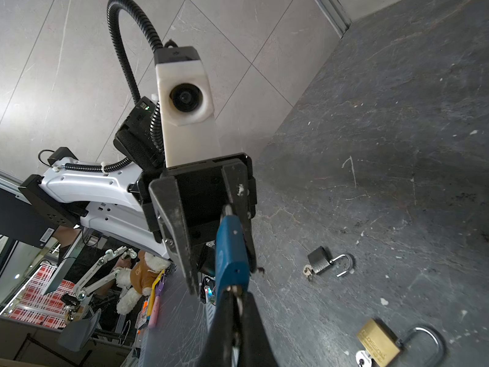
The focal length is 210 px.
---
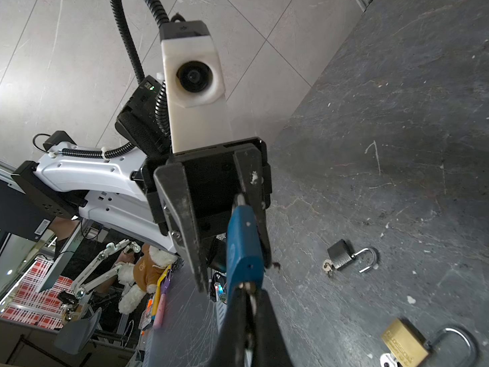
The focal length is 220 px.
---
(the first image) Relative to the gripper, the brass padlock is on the right.
